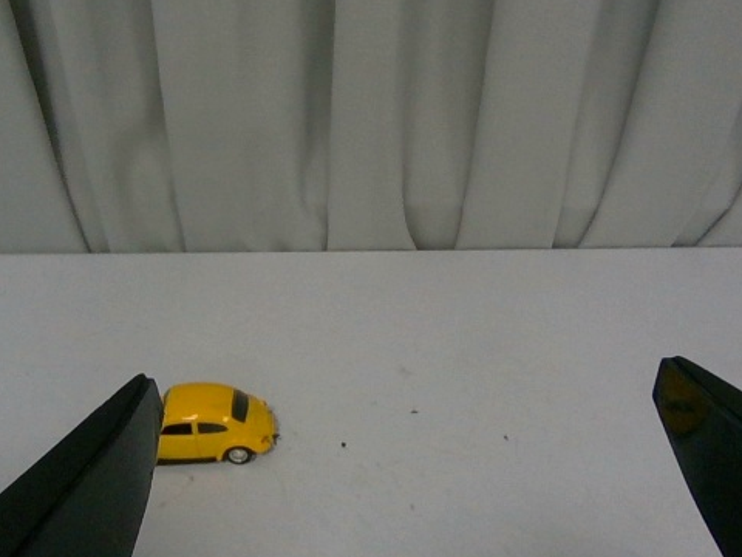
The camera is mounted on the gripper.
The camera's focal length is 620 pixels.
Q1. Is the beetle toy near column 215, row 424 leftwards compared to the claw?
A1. Yes.

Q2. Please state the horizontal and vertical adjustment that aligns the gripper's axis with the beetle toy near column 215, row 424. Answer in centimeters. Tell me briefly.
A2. Move the gripper 7.6 centimeters left and 20.3 centimeters down.

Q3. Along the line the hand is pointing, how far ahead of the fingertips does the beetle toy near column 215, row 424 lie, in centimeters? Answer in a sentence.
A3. The remaining forward travel before the fingers are even with the beetle toy near column 215, row 424 is 18.1 centimeters.

